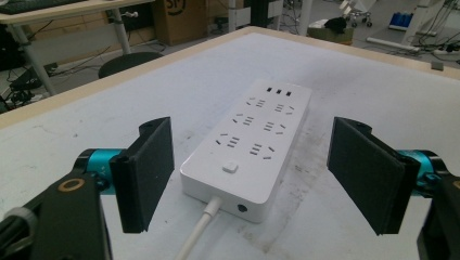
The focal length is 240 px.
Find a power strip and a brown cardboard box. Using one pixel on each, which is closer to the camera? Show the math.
Power strip: at (232, 170), depth ≈ 21.5 cm
Brown cardboard box: at (179, 14), depth ≈ 252.7 cm
Compare the depths: 21.5 < 252.7
Closer to the camera: power strip
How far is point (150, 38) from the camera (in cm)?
266.3
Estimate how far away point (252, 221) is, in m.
0.207
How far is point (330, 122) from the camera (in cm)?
32.4
